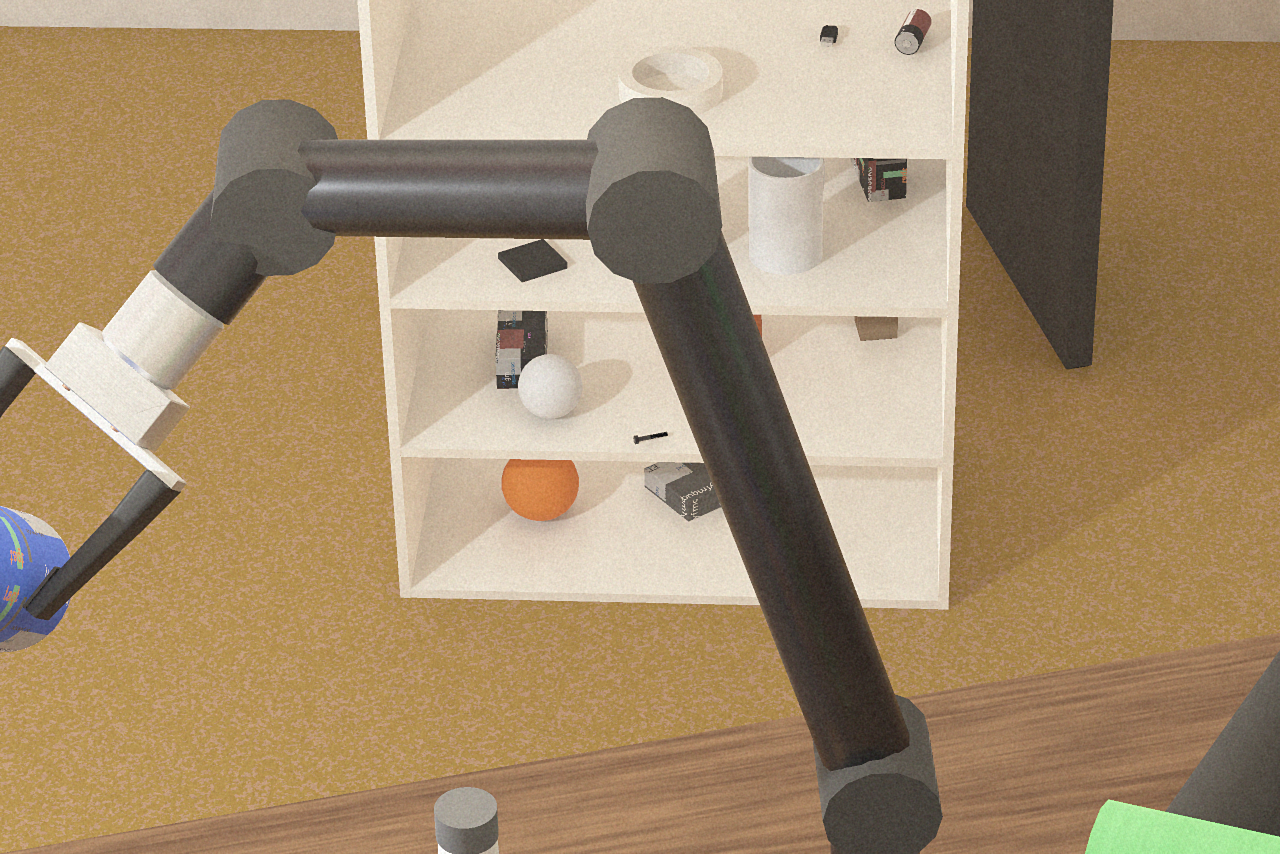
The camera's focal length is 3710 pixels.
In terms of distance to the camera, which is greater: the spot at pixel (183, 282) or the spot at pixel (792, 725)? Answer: spot at pixel (792, 725)
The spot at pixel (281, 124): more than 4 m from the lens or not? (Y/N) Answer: N
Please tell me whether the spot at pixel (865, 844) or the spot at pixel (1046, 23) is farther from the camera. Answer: spot at pixel (1046, 23)
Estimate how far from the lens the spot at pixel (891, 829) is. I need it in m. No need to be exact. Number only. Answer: 2.0
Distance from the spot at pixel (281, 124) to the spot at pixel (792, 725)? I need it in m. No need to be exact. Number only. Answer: 0.6
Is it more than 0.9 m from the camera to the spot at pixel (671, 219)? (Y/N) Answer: Y
